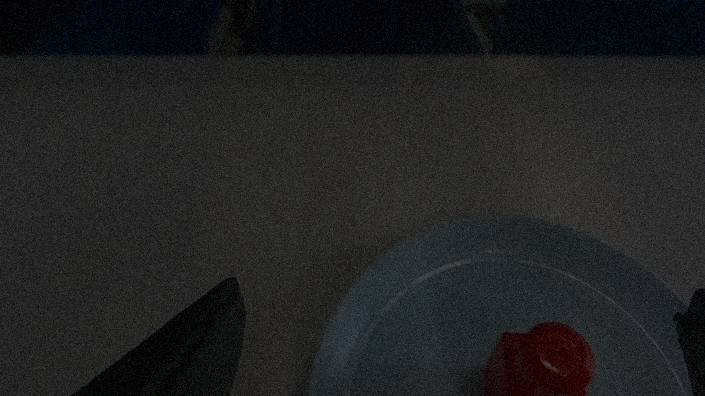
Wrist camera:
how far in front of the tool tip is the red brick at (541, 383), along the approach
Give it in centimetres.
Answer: 4.4 centimeters
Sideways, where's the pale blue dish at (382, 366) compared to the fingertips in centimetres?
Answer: left: 2.5 centimeters
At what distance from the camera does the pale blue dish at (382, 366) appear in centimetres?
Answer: 22.9 centimeters
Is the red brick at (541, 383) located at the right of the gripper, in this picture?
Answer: yes
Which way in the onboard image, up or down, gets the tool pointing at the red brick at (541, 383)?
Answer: down
